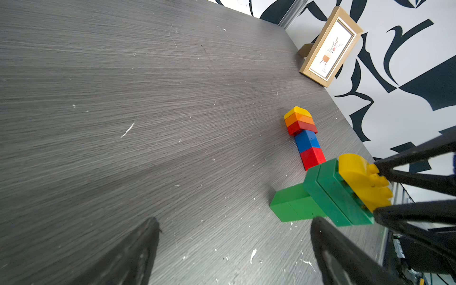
the paler green block @ (293, 206) vs the green lego brick @ (330, 180) closer to fingers = the green lego brick
